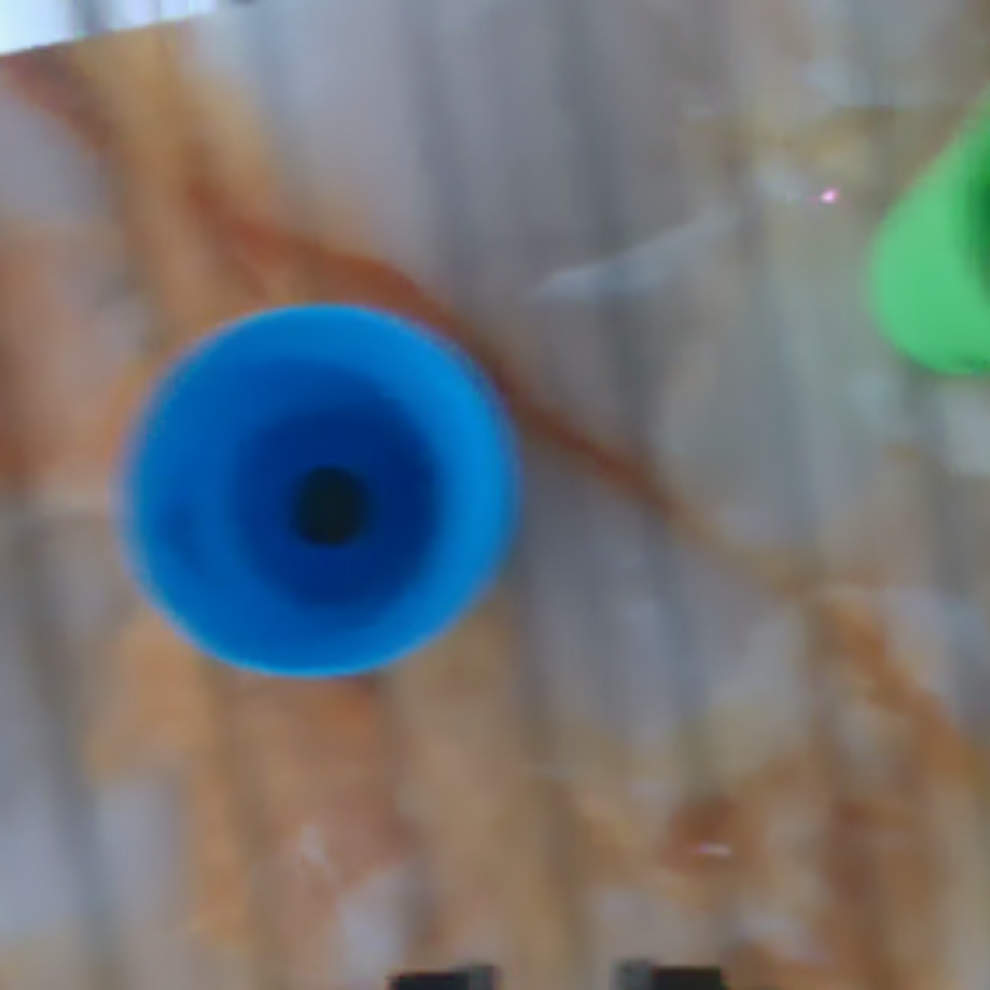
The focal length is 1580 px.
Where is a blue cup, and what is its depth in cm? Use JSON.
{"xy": [320, 519], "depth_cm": 41.0}
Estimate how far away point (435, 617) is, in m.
0.326
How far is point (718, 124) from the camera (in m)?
0.425
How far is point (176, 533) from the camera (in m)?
0.348
